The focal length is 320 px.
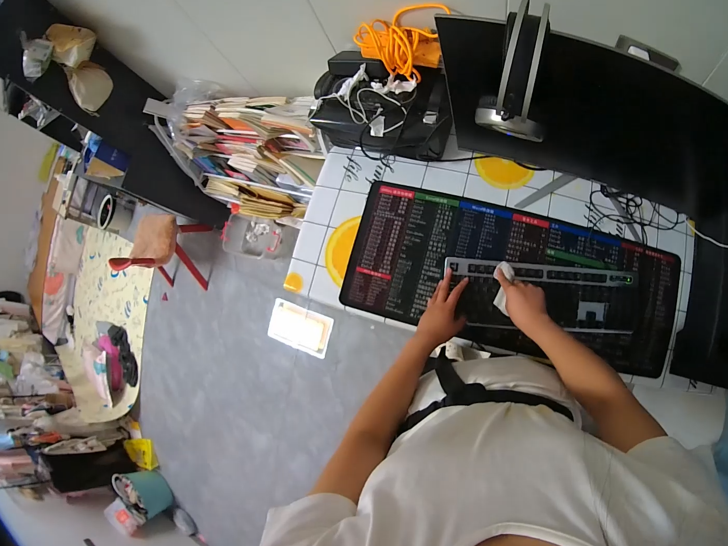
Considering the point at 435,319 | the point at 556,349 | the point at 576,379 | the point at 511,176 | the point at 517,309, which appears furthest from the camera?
the point at 511,176

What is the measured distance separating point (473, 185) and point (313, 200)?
38.1 centimetres

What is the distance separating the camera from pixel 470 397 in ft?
1.238

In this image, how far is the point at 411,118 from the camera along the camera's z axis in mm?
558

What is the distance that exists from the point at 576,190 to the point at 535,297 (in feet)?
0.923

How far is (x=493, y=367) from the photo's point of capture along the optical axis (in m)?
0.428

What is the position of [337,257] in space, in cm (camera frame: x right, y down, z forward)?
(-6.0, -3.4, 72.5)

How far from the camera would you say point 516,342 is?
0.593 m

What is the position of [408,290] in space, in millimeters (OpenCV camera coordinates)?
(92, 37, 664)

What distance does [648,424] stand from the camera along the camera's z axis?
22.1cm

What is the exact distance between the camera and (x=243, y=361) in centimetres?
189.3

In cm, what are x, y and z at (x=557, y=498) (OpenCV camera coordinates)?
(13.3, 17.3, 16.1)

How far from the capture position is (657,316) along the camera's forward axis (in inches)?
18.13

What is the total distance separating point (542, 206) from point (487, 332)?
0.289m

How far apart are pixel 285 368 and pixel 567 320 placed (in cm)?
148.1

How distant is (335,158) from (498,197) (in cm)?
40.3

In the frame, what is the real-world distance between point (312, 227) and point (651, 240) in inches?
30.85

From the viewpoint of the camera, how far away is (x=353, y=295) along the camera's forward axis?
708 millimetres

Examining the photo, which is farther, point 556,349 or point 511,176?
point 511,176

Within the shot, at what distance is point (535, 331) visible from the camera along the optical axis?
1.497 feet

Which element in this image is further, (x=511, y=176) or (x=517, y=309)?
(x=511, y=176)

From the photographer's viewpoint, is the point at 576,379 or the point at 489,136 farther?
the point at 489,136

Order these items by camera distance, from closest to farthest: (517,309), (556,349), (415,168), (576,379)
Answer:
(576,379) → (556,349) → (517,309) → (415,168)
